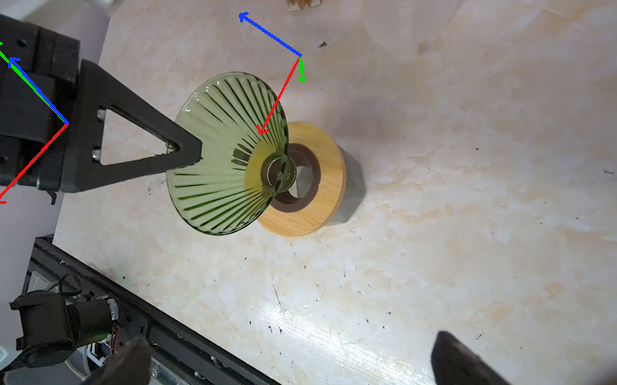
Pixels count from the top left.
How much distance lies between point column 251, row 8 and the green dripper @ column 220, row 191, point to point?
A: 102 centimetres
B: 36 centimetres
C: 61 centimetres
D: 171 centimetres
B
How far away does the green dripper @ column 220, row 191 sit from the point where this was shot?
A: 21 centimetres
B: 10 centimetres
A
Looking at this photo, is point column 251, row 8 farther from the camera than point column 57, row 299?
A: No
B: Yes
B
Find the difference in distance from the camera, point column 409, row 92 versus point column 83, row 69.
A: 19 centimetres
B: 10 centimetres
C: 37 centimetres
A
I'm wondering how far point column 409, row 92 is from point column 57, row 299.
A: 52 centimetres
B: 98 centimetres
A
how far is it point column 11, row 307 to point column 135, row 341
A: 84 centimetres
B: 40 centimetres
B
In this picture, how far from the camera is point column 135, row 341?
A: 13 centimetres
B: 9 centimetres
B
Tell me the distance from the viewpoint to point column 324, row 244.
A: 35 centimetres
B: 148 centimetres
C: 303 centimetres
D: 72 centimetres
A
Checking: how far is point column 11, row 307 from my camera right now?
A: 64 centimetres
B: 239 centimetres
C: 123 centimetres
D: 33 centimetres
D
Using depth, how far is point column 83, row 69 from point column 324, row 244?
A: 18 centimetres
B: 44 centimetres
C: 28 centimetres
C
